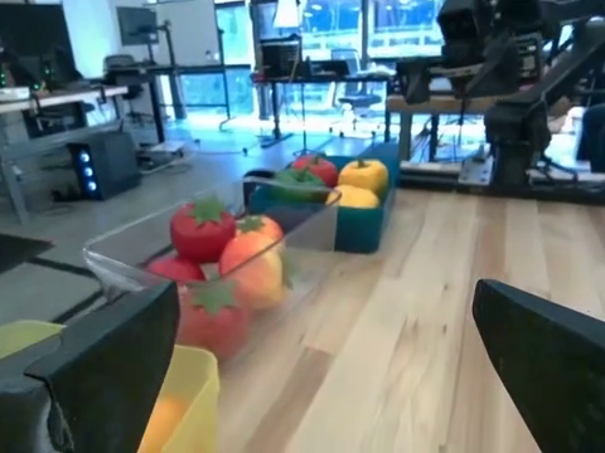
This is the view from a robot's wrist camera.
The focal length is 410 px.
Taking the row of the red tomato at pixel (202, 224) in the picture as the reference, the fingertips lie below it.
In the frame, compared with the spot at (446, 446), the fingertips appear higher.
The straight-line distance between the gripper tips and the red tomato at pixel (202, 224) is 12.4 inches.
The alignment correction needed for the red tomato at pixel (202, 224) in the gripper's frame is 3.8 inches to the left and 3.1 inches down.
